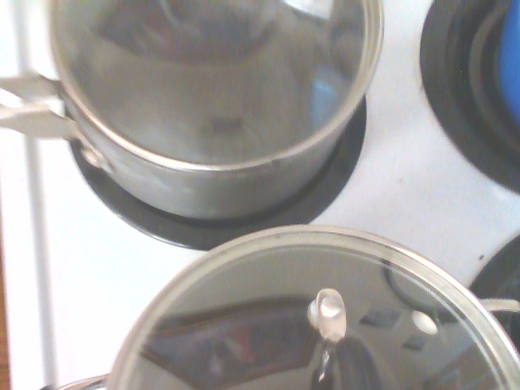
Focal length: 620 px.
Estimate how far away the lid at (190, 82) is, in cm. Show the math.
True size: about 15.0 cm
Edges: (63, 82), (367, 82)
Size in the image = 367 - 63 = 304 px
Depth = focal length * true size / size in the image = 620 * 15.0 / 304 = 30.6 cm
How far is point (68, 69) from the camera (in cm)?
31.1
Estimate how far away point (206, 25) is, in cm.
34.4
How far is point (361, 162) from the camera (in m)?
0.405
